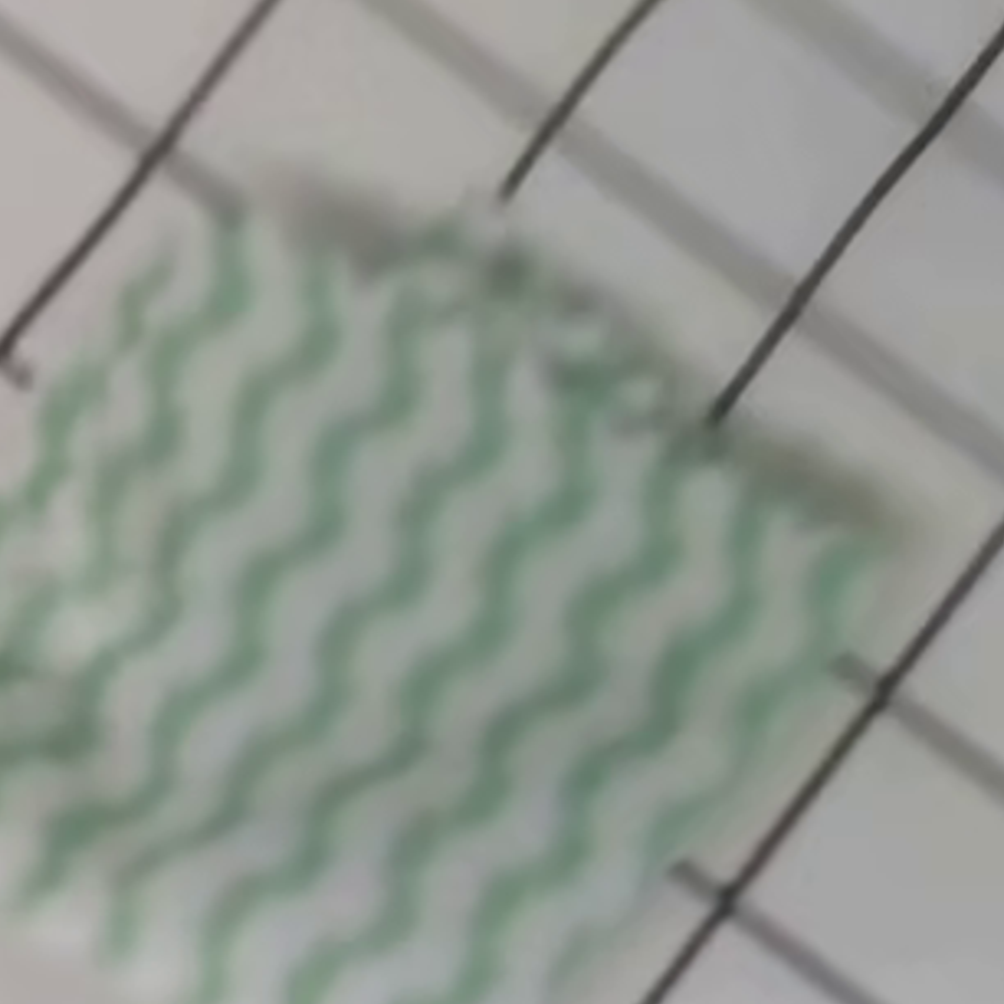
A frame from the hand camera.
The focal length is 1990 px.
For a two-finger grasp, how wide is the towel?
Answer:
approx. 12.3 centimeters
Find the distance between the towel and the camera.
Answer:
approx. 29.9 centimeters
